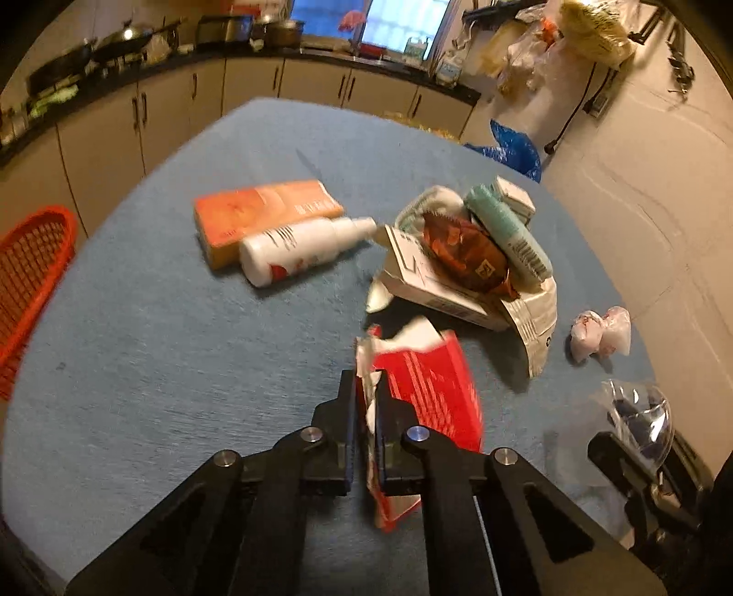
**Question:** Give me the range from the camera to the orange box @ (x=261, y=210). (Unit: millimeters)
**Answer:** 173 millimeters

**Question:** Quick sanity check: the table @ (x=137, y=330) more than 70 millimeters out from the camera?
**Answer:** Yes

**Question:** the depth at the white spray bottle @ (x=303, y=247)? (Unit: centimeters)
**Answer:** 16.3 centimeters

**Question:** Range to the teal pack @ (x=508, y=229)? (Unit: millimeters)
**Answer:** 155 millimeters

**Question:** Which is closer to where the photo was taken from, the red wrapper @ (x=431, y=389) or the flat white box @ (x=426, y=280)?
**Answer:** The red wrapper

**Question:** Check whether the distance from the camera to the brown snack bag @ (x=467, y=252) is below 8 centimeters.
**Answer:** No

